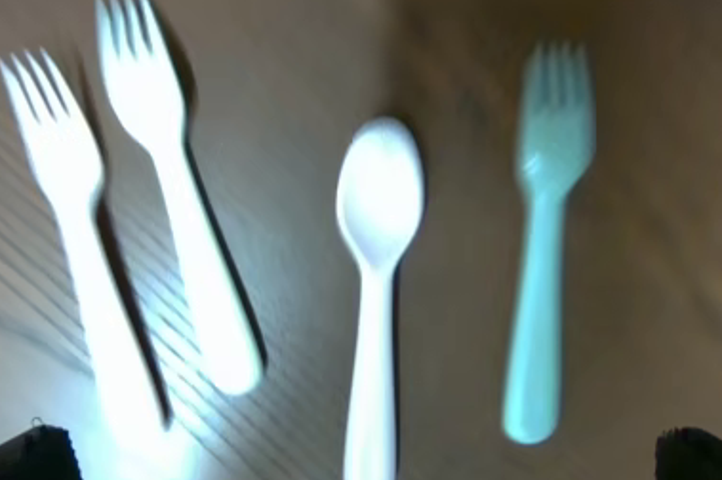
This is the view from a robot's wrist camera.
Query: Reading the photo as a north-up map, which of the smaller white fork located at <61, 147> or the pale plastic fork located at <134, 54> would you reach first when walking in from its southern edge?
Result: the smaller white fork
Query: If the photo is revealed on screen with a downward wipe, which of the pale plastic fork located at <134, 54> or the smaller white fork located at <61, 147> shows up first?
Result: the pale plastic fork
Query: Panning which way, left or right, would be sensible if you want the pale plastic fork located at <134, 54> centred in the shot?
Result: left
